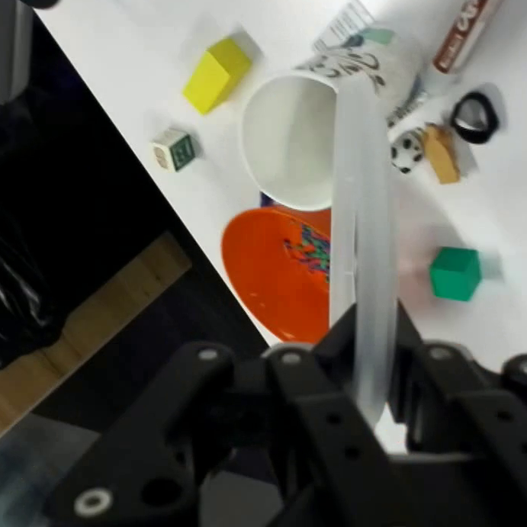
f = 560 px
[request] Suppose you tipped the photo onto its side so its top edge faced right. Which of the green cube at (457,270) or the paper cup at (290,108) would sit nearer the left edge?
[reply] The green cube.
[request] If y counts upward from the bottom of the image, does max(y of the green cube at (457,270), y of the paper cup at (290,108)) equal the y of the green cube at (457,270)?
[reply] No.
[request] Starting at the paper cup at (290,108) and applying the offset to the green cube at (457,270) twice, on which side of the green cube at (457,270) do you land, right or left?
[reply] Right.
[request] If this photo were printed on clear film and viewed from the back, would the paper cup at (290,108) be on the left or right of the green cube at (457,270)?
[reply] Right.
